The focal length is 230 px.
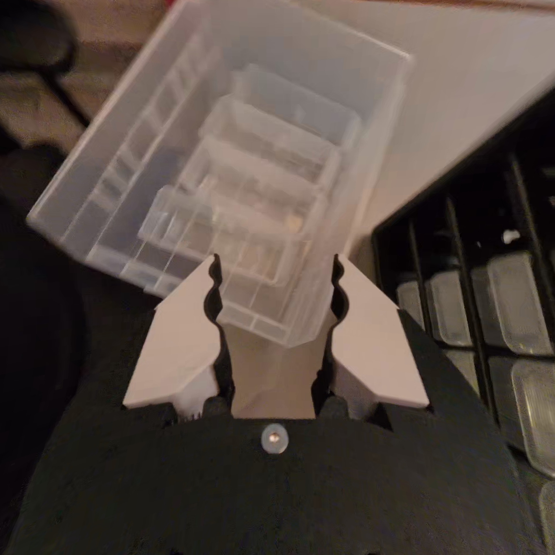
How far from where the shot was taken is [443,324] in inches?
7.15

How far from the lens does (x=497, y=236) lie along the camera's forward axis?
152mm

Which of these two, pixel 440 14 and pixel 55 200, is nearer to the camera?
pixel 55 200

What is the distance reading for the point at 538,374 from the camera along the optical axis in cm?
12.5

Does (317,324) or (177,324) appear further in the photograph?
(317,324)

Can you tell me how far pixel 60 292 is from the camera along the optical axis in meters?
0.232

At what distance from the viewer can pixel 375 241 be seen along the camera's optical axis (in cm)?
27.4

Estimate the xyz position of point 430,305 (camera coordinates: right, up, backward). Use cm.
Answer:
(13.7, -2.5, -20.8)

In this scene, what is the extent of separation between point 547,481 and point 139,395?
203mm

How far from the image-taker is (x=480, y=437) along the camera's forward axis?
2.10 inches

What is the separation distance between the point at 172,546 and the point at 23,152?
0.400m

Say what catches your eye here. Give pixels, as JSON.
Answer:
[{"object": "small clear drawer", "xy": [270, 300]}, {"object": "big clear bin", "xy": [125, 144]}]

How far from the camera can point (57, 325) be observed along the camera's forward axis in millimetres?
220

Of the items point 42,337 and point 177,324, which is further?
point 42,337

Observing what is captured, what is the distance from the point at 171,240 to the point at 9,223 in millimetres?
143

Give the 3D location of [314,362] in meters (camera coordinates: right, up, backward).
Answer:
(0.042, -0.094, -0.259)

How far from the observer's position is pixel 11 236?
0.718ft

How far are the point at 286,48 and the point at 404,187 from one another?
213 mm
